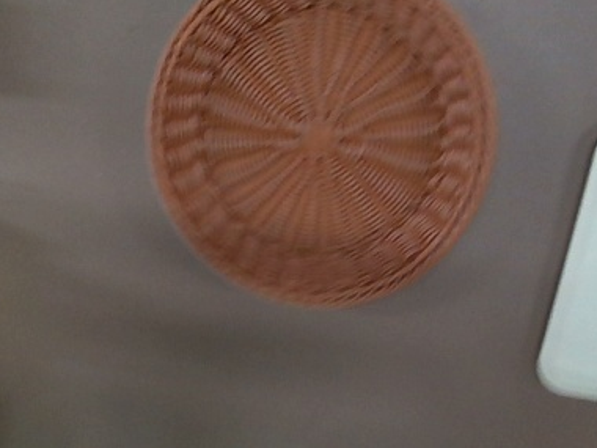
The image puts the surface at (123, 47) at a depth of 0.581 meters.
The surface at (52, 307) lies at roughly 0.642 meters from the camera.
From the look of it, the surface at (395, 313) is 0.600 meters from the camera.
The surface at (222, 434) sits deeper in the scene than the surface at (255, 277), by 0.091 meters.
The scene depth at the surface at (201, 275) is 0.616 meters.
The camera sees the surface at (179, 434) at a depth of 0.655 meters.
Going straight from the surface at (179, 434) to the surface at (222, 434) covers 0.048 meters.
